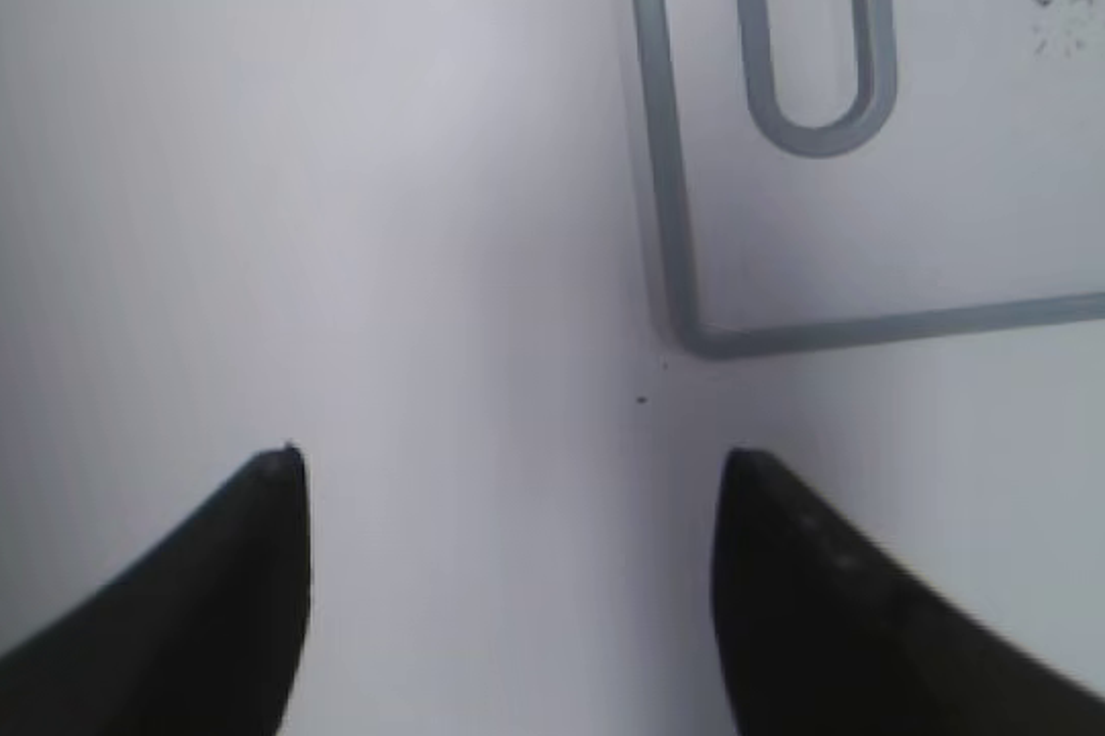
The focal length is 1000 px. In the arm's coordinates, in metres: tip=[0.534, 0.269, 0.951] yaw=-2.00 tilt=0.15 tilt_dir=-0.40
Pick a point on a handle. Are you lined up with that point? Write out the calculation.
Handle: pixel (862, 121)
Spot straight below the gripper: (506, 247)
Error right in the picture ≈ 0.097 m
Error up in the picture ≈ 0.039 m
Picture right, in the arm's axes = (cos(yaw), sin(yaw)) = (cos(-2.00), sin(-2.00)) = (-0.416, -0.909)
Picture up, in the arm's axes = (-sin(yaw), cos(yaw)) = (0.909, -0.416)
Move = error right × picture right + error up × picture up = 0.097 × (-0.416, -0.909) + 0.039 × (0.909, -0.416) = (-0.005, -0.104) m
Target = tip + move = (0.534, 0.269) + (-0.005, -0.104) = (0.529, 0.165) m
Distance to move = √((-0.005)² + (-0.104)²) = 0.104 m
Lined up (within 0.02 m)? 0.104 ≥ 0.02, so no
